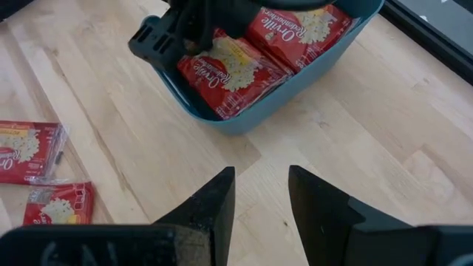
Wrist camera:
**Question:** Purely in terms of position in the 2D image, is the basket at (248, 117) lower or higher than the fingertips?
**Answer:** In the 2D image, the basket at (248, 117) appears higher than the fingertips.

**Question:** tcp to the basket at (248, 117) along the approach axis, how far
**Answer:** 0.183 metres more.

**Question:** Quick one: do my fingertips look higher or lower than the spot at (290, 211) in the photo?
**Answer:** The fingertips are higher in the photo.

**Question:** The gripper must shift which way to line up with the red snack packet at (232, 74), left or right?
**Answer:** Pretty sure it's left.

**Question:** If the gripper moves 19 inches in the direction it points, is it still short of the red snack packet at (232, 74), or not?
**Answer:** No.

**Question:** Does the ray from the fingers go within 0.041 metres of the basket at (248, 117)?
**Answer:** Yes.

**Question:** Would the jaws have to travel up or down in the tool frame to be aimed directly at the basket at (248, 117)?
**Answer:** The gripper should go down.

